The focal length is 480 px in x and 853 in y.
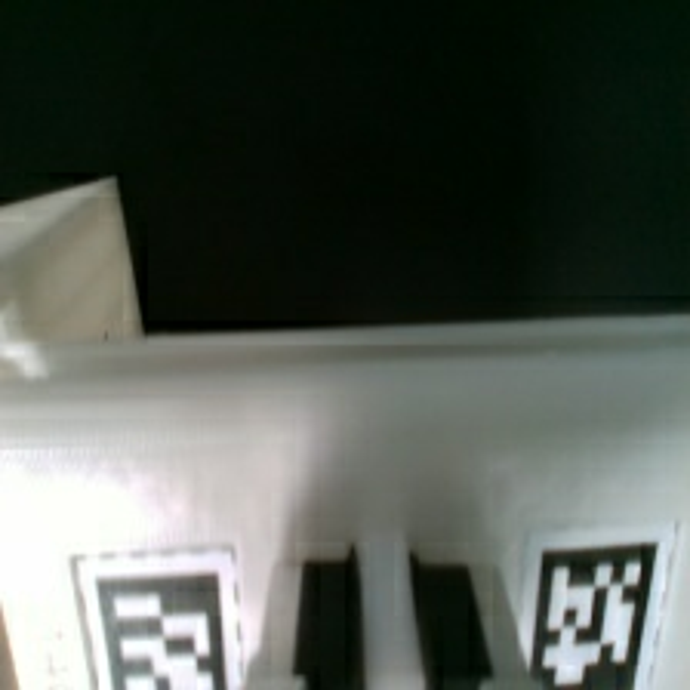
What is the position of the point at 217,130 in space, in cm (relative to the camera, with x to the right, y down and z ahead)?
(-3.4, -3.0, 12.5)

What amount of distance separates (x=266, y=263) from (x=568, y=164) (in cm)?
8.2

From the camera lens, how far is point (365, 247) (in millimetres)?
133

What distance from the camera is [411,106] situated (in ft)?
0.412

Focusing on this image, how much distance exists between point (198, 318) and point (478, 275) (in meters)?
0.078

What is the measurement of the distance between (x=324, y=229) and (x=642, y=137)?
8.5cm

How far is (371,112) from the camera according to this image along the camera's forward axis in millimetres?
126

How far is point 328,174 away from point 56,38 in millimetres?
69

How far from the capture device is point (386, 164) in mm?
128

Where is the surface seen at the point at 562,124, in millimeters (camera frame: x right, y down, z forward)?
(55, -32, 128)

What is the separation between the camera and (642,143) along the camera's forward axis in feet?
0.425

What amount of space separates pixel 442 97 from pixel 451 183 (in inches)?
0.51

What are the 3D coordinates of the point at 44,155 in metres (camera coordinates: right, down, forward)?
(-0.078, -0.027, 0.125)

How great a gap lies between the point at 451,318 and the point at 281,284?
48 millimetres

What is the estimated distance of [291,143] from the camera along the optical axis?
12.7cm

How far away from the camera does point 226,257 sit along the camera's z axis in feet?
0.432

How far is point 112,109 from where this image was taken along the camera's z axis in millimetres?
124

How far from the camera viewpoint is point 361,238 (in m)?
0.132
